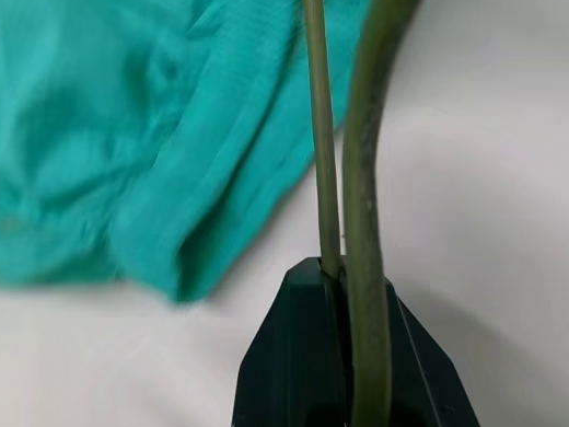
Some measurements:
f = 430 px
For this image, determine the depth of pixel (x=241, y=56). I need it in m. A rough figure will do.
Roughly 0.13 metres from the viewpoint.

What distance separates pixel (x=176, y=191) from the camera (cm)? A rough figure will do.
Estimated at 13 centimetres.

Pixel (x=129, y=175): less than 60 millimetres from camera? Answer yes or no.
no

